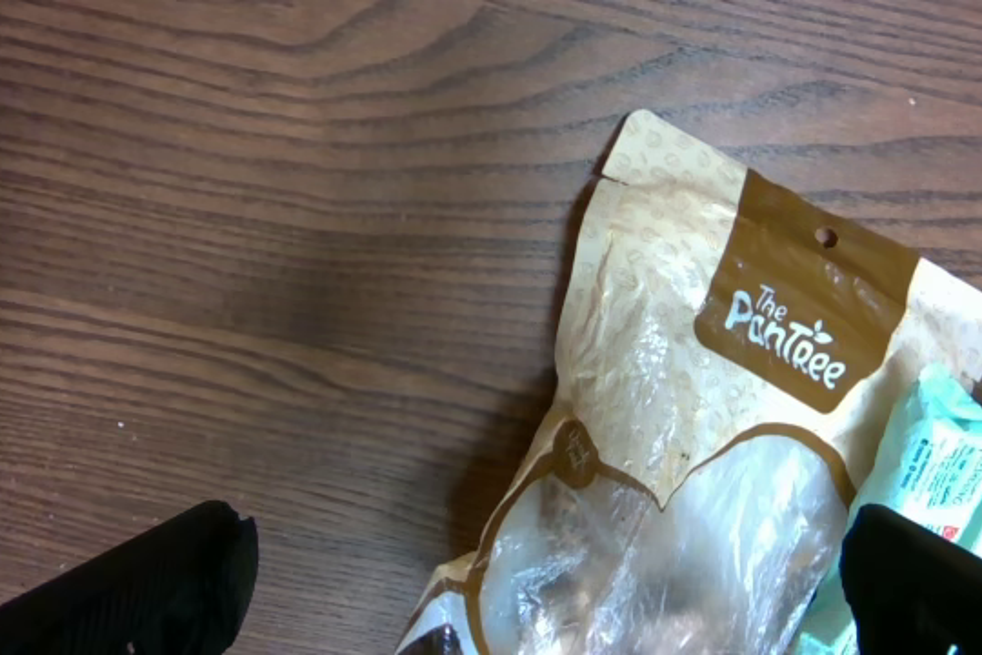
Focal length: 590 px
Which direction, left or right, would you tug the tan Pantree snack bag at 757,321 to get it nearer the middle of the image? left
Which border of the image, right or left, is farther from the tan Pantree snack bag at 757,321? left
